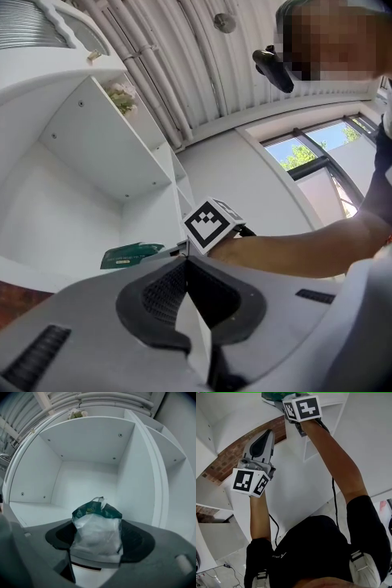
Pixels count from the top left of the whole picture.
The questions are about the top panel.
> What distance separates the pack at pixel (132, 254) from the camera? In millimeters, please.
222 mm
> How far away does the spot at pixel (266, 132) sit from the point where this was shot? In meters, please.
1.626 m
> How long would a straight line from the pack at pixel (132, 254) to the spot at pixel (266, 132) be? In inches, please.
85.6 in
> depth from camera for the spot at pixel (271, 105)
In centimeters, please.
149.0 cm
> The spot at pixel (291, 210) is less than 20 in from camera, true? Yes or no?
no
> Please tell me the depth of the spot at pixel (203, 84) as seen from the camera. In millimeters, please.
1234 mm
